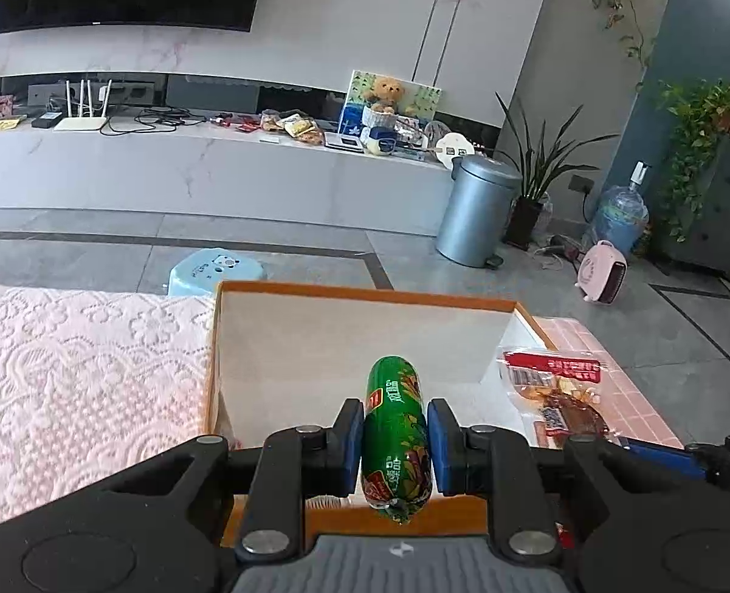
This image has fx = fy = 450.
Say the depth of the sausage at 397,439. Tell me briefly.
Close to 0.13 metres.
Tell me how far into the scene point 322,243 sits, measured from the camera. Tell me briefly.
Depth: 1.65 metres.
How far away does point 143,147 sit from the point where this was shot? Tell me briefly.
Point 143,147 sits about 1.42 metres away.
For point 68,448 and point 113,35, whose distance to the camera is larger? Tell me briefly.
That's point 113,35.
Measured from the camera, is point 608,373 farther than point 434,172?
no
